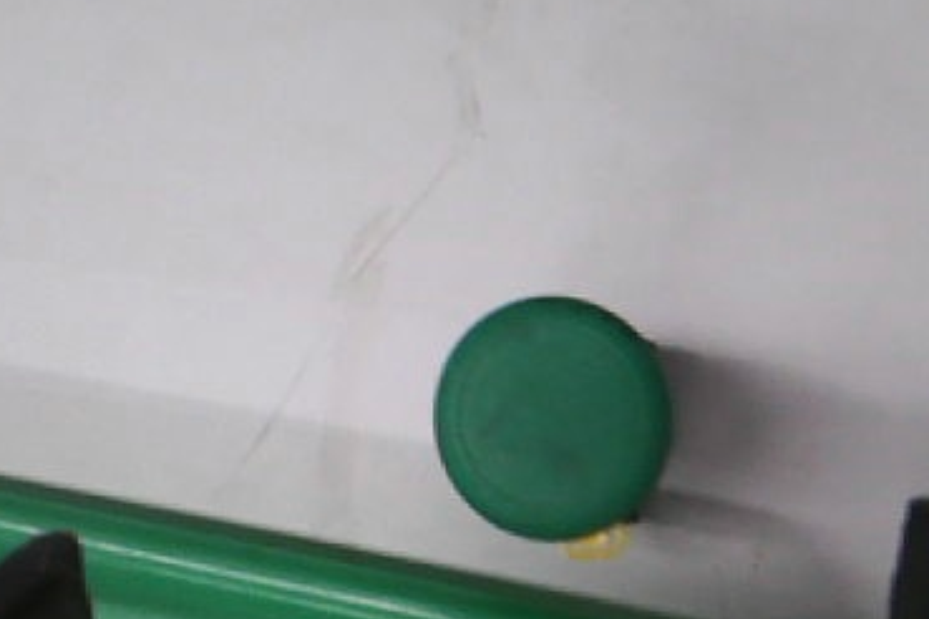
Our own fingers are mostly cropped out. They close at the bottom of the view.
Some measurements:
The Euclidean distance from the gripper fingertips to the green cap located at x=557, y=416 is 82 millimetres.
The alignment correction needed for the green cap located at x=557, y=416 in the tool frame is 9 millimetres right and 20 millimetres down.
